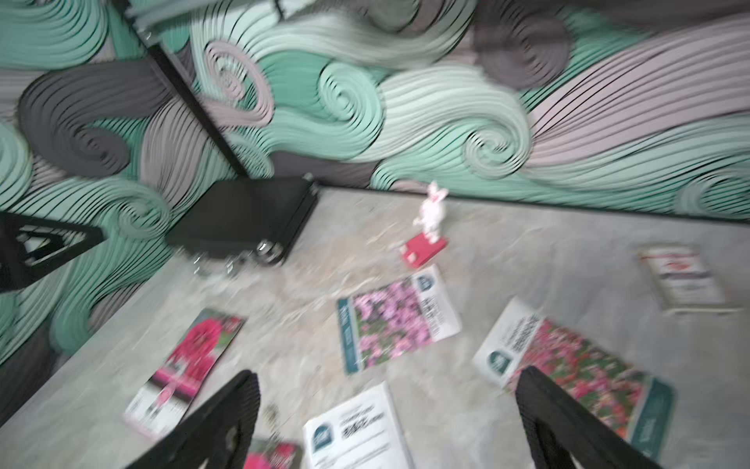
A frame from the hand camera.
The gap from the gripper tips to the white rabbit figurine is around 13.8 inches.
